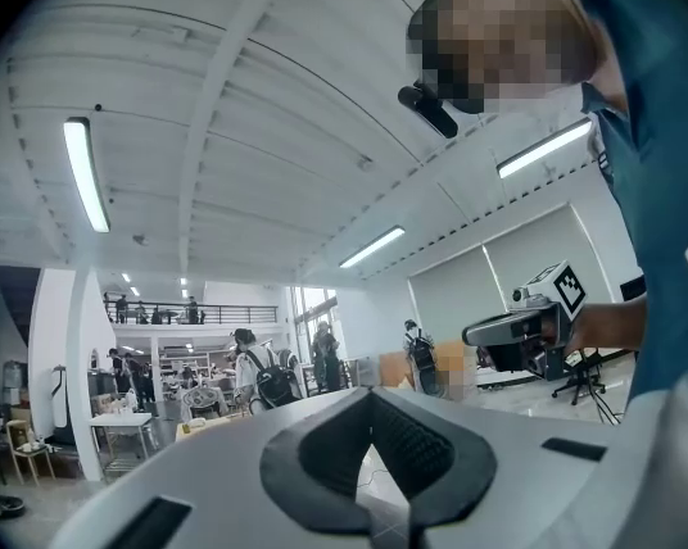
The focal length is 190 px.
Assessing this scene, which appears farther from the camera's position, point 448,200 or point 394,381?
point 394,381

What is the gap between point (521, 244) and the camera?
2.503m

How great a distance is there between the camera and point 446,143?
152.7cm

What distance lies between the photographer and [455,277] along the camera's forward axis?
340.0cm

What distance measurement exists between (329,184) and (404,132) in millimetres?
876

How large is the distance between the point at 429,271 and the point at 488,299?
4.366 ft

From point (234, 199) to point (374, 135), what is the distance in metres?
1.477

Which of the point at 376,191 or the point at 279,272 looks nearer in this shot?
the point at 376,191

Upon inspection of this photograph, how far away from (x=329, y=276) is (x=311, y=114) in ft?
10.278

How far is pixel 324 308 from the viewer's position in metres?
5.827

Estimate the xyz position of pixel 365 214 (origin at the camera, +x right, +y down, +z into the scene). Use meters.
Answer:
(0.267, -0.780, 2.440)

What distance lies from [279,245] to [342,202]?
117.8 cm

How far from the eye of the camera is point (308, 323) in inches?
245.65

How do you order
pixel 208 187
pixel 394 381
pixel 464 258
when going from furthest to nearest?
1. pixel 394 381
2. pixel 464 258
3. pixel 208 187

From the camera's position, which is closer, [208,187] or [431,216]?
[208,187]

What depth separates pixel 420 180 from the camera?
1.974 meters

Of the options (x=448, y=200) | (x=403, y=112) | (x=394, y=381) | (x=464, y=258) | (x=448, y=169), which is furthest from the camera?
(x=394, y=381)

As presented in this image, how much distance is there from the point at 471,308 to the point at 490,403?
5.637ft

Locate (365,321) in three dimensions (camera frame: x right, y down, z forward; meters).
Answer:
(0.537, 1.208, 4.806)

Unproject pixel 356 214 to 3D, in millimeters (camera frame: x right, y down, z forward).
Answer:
(151, -777, 2445)

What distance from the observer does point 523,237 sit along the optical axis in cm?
248.7

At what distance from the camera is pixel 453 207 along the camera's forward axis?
8.311ft

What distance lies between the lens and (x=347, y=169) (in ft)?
5.796
